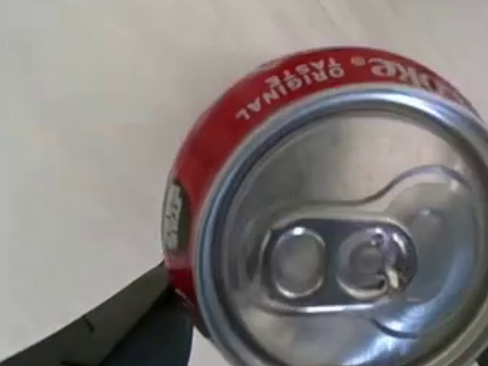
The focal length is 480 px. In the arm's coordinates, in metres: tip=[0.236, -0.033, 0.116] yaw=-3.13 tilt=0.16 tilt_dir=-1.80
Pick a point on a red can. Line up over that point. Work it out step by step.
Red can: at (347, 223)
Where the gripper would land: (337, 281)
Gap right in the picture ≈ -0.003 m
Gap up in the picture ≈ 0.022 m
Picture right, in the arm's axes = (cos(yaw), sin(yaw)) = (cos(-3.13), sin(-3.13)) = (-1.000, -0.012)
Picture up, in the arm's axes = (-sin(yaw), cos(yaw)) = (0.012, -1.000)
Move = gap right * picture right + gap up * picture up = -0.003 * (-1.000, -0.012) + 0.022 * (0.012, -1.000) = (0.003, -0.022) m
New position = tip + move = (0.236, -0.033) + (0.003, -0.022) = (0.239, -0.055) m
Distance to move = sqrt(0.003^2 + (-0.022)^2) = 0.022 m
Lined up to begin with (within 0.02 m)? 0.022 >= 0.02, so no
